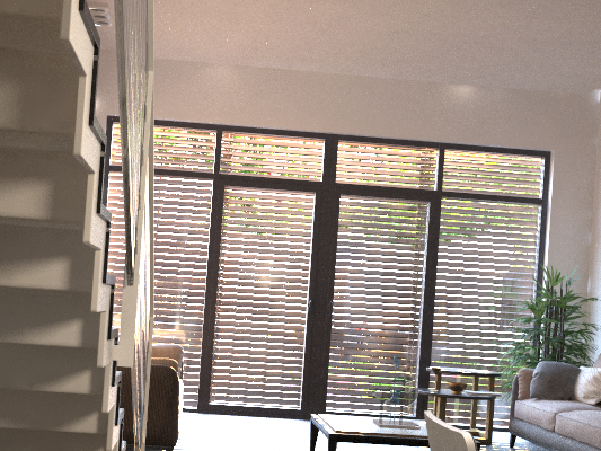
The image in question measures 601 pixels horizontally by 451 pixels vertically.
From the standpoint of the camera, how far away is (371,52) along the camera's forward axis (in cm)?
897

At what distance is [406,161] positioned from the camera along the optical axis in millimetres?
10384

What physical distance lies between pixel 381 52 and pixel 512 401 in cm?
332

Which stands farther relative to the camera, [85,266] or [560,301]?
[560,301]

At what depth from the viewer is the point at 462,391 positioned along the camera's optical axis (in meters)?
9.18

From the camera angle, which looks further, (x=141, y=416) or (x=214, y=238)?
(x=214, y=238)

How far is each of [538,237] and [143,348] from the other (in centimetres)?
693

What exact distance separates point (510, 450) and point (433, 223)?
2560 mm

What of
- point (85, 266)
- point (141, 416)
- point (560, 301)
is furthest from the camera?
point (560, 301)

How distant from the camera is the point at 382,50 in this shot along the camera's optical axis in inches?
349

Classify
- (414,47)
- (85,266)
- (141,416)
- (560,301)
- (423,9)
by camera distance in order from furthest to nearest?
1. (560,301)
2. (414,47)
3. (423,9)
4. (141,416)
5. (85,266)

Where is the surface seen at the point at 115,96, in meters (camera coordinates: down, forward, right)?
(-1.28, 9.95, -1.84)

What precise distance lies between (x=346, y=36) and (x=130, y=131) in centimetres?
600

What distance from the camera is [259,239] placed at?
33.3 ft

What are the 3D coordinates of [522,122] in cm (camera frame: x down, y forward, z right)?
(-104, 1036, 226)

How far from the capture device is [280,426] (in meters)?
9.25

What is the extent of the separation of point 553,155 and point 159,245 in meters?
4.13

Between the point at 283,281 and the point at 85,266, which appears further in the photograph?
the point at 283,281

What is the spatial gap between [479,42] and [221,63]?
2.59 m

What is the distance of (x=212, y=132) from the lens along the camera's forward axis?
1019cm

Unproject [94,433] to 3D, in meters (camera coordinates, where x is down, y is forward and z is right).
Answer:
(0.75, 3.56, -0.75)

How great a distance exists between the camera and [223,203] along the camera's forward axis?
400 inches

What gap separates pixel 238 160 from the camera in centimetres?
1020
